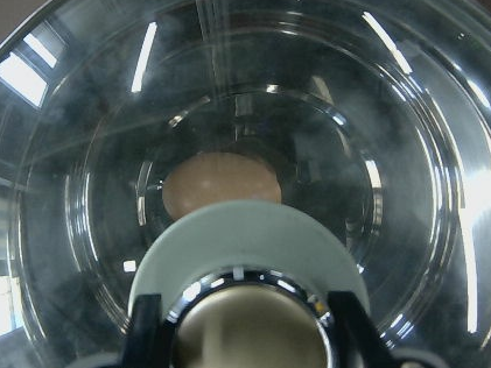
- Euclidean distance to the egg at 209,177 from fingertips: 13.4 cm
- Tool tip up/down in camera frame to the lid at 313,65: up
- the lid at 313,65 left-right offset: right: 4.1 cm
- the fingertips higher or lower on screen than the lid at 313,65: lower
